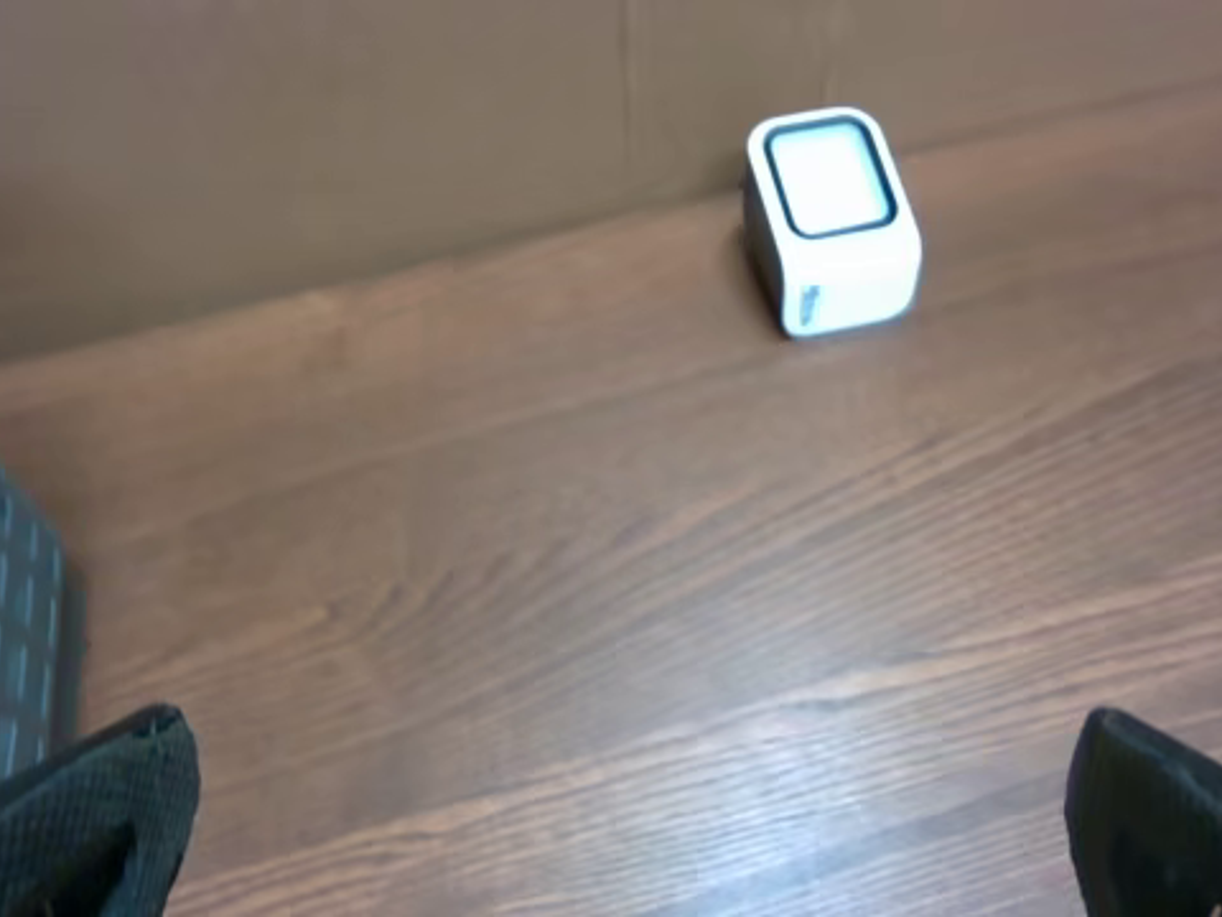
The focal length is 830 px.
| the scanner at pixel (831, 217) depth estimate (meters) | 0.511 |
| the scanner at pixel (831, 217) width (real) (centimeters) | 10.0 |
